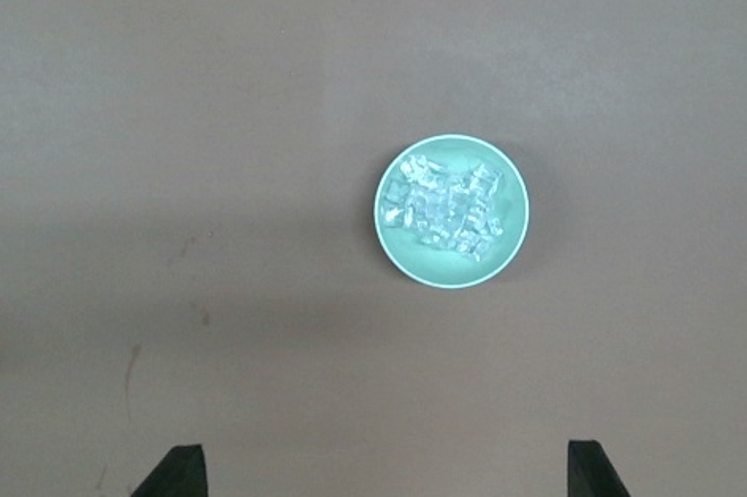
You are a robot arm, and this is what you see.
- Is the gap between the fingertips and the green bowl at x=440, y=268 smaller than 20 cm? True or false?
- False
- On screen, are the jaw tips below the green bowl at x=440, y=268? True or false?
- True
